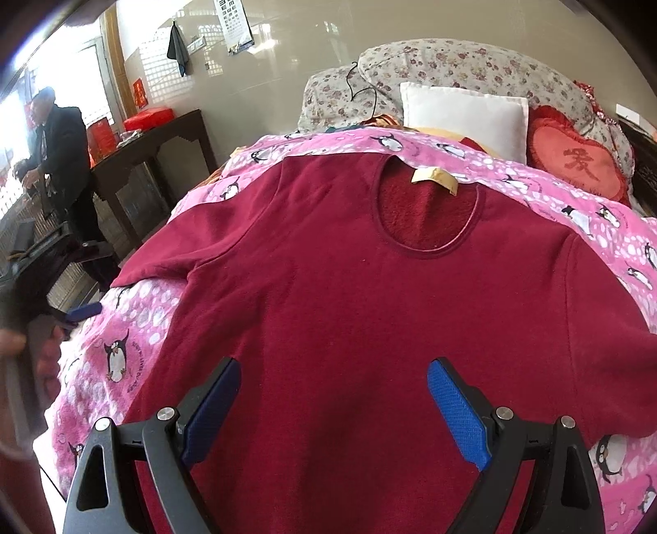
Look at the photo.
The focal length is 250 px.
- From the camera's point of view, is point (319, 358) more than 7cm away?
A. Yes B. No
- A. Yes
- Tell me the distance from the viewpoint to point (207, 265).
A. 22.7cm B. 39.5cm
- A. 22.7cm
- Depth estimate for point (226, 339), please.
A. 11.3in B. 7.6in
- B. 7.6in
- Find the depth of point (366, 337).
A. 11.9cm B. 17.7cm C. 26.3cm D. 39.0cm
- B. 17.7cm
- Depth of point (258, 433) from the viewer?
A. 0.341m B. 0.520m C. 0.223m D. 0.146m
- D. 0.146m
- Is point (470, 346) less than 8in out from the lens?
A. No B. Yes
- B. Yes
